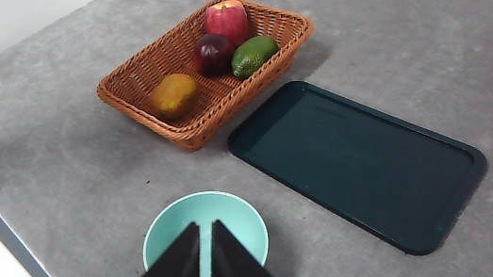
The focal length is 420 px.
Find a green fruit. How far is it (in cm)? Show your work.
Pixel: (253, 54)
Opposite edges: (233, 72), (272, 36)
Size in the image = √((272 − 233)² + (72 − 36)²) = 53 px
Actual size ≈ 7.6 cm
Depth = focal length × actual size ÷ size in the image = 420 × 7.6 ÷ 53 = 60.2 cm
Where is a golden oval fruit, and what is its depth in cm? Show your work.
Pixel: (174, 93)
Opposite edges: (160, 81), (190, 110)
Size in the image = √((190 − 160)² + (110 − 81)²) = 42 px
Actual size ≈ 5.7 cm
Depth = focal length × actual size ÷ size in the image = 420 × 5.7 ÷ 42 = 57.0 cm
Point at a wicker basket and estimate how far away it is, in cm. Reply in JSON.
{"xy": [140, 89], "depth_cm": 63.4}
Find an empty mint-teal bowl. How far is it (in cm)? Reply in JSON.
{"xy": [248, 234], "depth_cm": 43.2}
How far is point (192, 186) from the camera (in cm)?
52.1
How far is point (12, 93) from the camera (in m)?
0.713
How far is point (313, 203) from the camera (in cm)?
47.6
